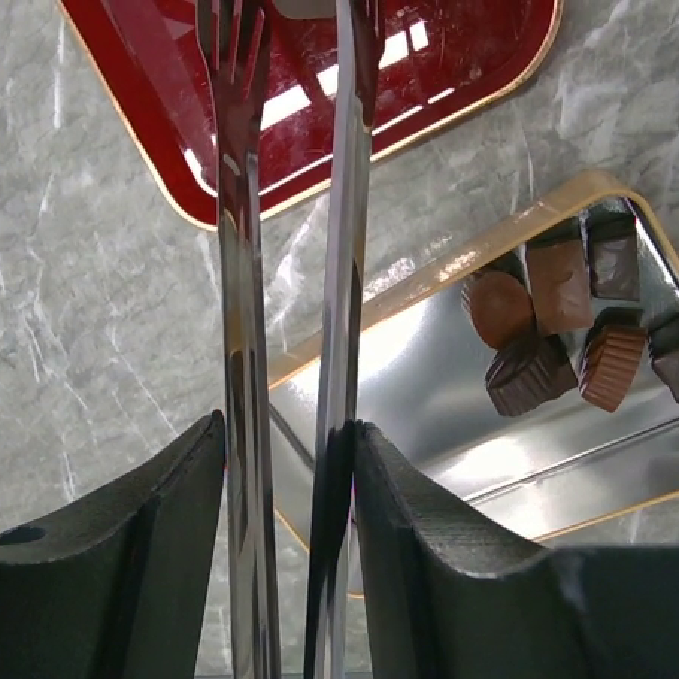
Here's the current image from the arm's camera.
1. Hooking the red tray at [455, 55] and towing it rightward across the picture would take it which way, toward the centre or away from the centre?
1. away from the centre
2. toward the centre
1
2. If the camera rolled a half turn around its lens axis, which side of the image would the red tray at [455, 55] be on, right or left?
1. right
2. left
2
